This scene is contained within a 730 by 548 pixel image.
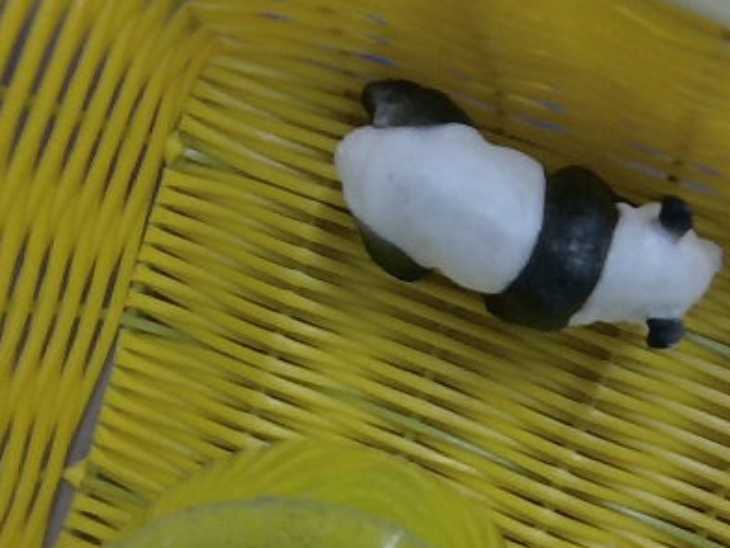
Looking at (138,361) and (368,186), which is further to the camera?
(138,361)

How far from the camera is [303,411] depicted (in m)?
0.211

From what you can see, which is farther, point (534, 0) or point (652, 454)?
point (652, 454)

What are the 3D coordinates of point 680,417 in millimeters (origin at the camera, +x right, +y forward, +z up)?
(76, 200, -34)

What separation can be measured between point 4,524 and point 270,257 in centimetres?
9.0

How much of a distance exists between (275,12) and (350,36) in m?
0.017

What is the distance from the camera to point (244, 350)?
0.695ft

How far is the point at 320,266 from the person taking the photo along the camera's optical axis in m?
0.211

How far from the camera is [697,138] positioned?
0.175 metres

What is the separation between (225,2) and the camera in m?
0.196

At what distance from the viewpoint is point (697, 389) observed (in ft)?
0.651

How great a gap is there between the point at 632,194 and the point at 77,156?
12.6 cm

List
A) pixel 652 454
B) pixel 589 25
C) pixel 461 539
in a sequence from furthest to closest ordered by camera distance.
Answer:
pixel 652 454, pixel 461 539, pixel 589 25

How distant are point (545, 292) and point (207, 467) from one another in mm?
94

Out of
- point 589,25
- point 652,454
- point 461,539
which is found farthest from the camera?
point 652,454

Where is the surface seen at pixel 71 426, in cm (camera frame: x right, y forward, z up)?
(-7.1, 21.3, -3.7)

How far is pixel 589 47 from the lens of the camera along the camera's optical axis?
0.163 metres

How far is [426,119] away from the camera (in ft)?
0.575

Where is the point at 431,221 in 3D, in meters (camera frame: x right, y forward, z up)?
(0.013, 0.167, 0.010)

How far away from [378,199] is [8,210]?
78mm

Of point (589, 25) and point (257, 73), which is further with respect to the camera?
point (257, 73)

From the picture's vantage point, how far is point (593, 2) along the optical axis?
0.496 feet

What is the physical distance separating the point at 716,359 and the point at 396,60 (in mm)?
103
